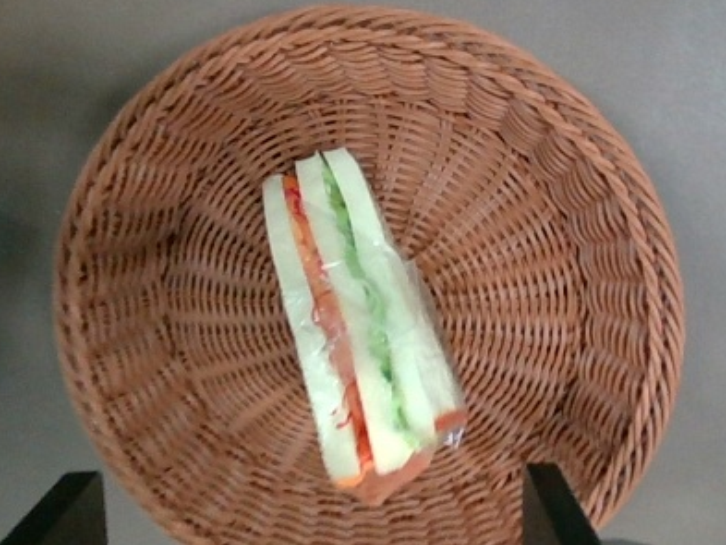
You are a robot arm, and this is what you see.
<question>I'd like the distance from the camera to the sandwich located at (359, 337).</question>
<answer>It's about 283 millimetres away.</answer>
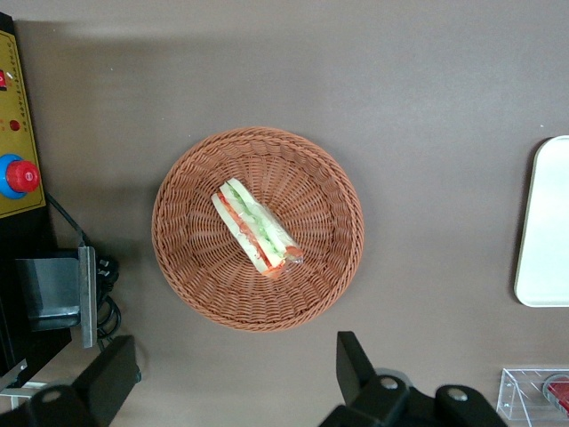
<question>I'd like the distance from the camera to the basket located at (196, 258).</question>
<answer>It's about 531 millimetres away.</answer>
